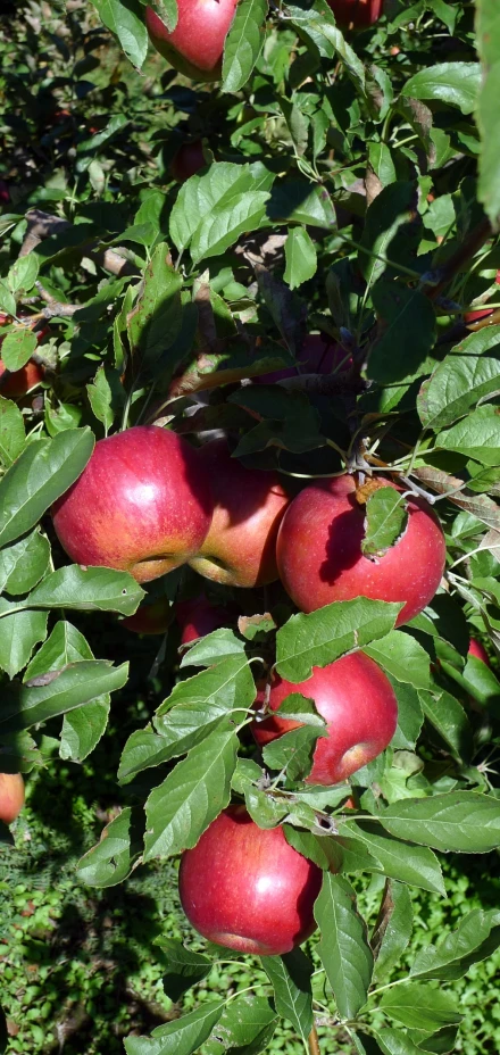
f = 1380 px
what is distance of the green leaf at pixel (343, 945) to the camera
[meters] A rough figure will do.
approx. 0.67 meters

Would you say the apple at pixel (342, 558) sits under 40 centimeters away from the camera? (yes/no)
no

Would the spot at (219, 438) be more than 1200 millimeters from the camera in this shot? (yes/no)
no

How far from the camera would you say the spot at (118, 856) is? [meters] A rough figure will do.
approx. 0.71 meters

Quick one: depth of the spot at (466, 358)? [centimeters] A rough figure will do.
approx. 64 centimeters

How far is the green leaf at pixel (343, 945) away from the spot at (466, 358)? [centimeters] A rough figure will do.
approx. 29 centimeters

